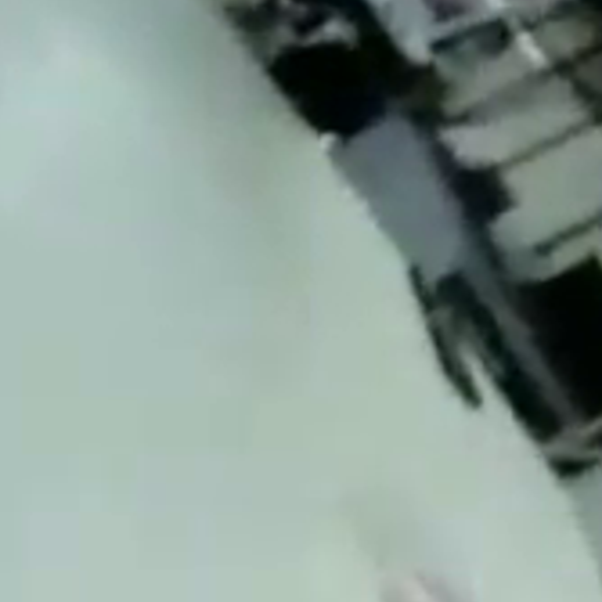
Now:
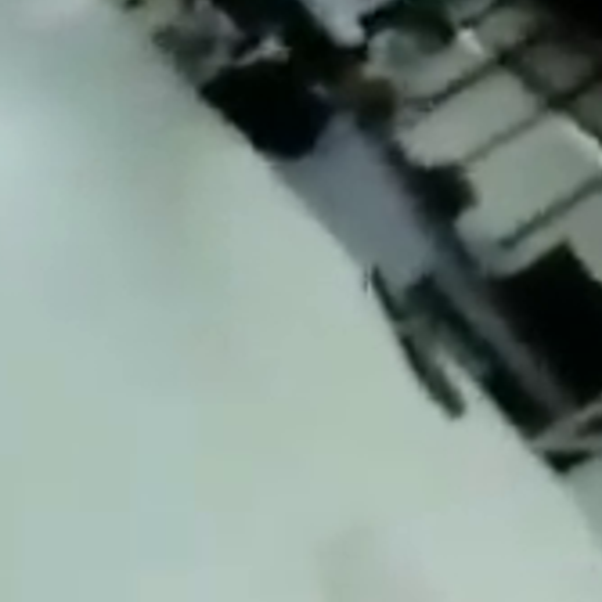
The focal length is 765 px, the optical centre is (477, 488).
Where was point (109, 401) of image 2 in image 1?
[213, 351]
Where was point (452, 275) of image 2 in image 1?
[483, 276]
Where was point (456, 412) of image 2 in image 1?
[473, 404]
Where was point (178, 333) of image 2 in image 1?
[261, 303]
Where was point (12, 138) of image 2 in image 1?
[143, 123]
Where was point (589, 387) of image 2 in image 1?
[601, 401]
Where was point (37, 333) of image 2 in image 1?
[166, 290]
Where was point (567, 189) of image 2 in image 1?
out of view
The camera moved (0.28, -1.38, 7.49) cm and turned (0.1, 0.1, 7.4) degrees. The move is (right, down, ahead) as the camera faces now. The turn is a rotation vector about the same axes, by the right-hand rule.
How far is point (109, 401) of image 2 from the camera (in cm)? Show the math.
Same point in image 1: (213, 351)
Lens distortion: too large to triangulate
Estimated depth ≈ 22.8 cm
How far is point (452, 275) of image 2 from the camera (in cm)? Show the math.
Same point in image 1: (483, 276)
Lens distortion: too large to triangulate
Estimated depth ≈ 223.8 cm
